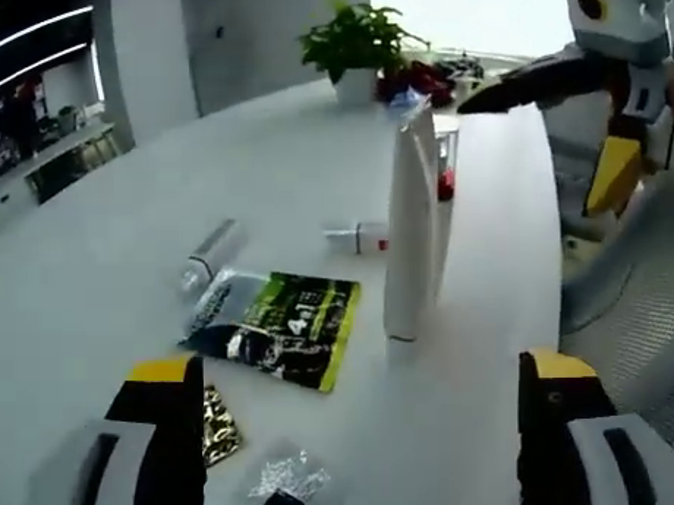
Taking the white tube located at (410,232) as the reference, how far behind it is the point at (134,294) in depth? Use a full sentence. The point at (134,294) is farther from the camera than the white tube located at (410,232) by 0.162 metres.
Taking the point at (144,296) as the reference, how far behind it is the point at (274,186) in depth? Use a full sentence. The point at (274,186) is farther from the camera than the point at (144,296) by 0.178 metres.
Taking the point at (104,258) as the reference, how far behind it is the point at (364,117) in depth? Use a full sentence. The point at (364,117) is farther from the camera than the point at (104,258) by 0.407 metres.
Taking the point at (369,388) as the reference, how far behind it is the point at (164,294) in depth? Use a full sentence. The point at (164,294) is farther from the camera than the point at (369,388) by 0.095 metres.
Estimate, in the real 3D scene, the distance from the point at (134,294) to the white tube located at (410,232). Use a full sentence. In the real scene, the point at (134,294) and the white tube located at (410,232) are separated by 0.333 metres, point to point.
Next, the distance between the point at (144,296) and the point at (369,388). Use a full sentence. In the real scene, the point at (144,296) and the point at (369,388) are separated by 0.272 metres, point to point.
